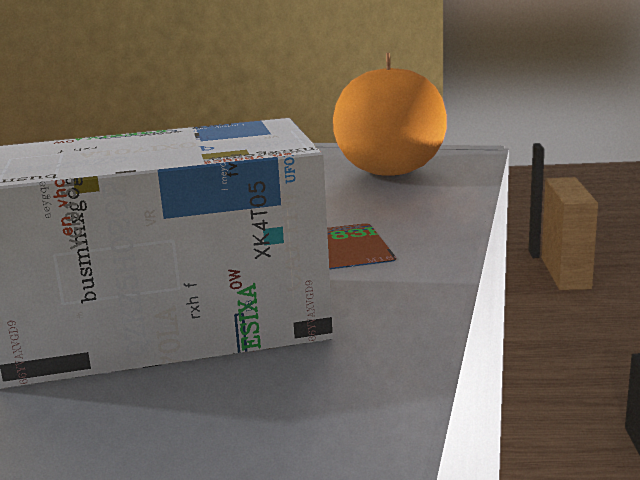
Depth-wise, pixel (x=343, y=431) or pixel (x=227, y=116): which comes first? pixel (x=343, y=431)
Depth estimate for pixel (x=626, y=187), please. Answer in cm. 457.4 cm
I'd like the distance from the camera to pixel (x=130, y=201). Answer in cm. 28.0 cm
Could you estimate how far pixel (x=309, y=250) is from the camera? Answer in cm. 30.1 cm
